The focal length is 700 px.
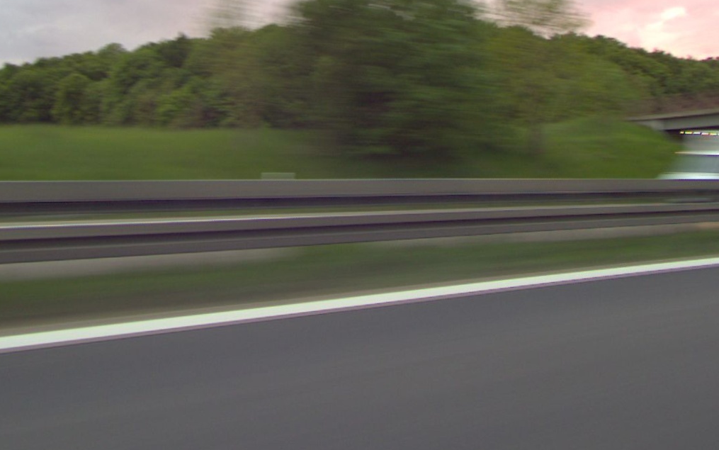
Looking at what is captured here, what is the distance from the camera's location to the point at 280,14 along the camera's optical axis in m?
32.4

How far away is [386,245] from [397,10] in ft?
75.7

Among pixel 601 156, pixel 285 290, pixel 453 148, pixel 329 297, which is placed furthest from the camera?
pixel 601 156

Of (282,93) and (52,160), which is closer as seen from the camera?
(52,160)

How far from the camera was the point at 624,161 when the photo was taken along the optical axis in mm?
43819

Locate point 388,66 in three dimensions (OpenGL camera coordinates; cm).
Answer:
(141, 758, -3483)

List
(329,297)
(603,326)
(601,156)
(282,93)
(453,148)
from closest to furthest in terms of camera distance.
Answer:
1. (603,326)
2. (329,297)
3. (282,93)
4. (453,148)
5. (601,156)

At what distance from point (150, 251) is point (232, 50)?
79.7 ft

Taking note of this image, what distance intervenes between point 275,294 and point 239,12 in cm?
2446

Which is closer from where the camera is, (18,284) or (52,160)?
(18,284)

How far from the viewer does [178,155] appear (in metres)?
27.0

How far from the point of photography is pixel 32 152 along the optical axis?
23.3 m

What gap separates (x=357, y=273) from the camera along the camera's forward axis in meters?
9.08

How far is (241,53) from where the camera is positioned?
28.8 metres

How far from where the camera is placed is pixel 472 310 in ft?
23.0

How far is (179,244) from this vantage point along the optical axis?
22.5ft

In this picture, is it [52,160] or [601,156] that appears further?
[601,156]

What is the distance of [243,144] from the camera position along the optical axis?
29728 mm

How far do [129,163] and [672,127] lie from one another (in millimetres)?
42844

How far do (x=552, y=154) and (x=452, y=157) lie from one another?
6.21 m

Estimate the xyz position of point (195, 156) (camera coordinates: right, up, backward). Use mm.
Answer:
(-6563, 2620, -27349)

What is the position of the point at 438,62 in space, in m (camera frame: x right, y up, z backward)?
(3.33, 6.74, -30.21)

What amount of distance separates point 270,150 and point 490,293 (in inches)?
899
